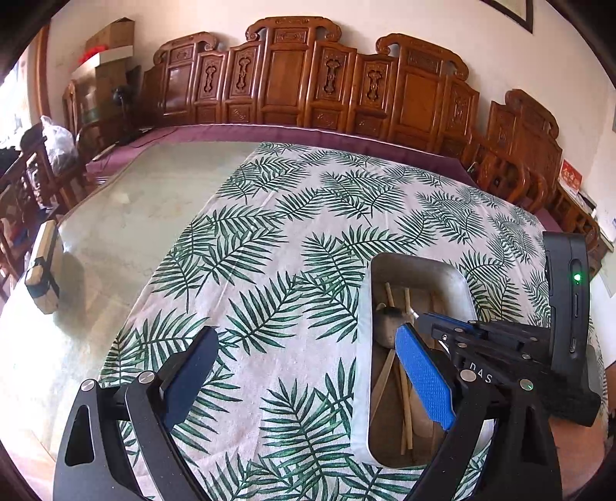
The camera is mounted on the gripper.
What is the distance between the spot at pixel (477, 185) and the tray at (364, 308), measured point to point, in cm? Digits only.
108.7
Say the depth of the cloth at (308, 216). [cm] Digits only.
36.8
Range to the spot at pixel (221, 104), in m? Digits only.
1.073
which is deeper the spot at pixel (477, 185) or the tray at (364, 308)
spot at pixel (477, 185)
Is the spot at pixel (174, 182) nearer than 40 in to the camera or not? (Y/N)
Y
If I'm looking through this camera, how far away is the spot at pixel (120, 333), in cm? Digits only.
20.1
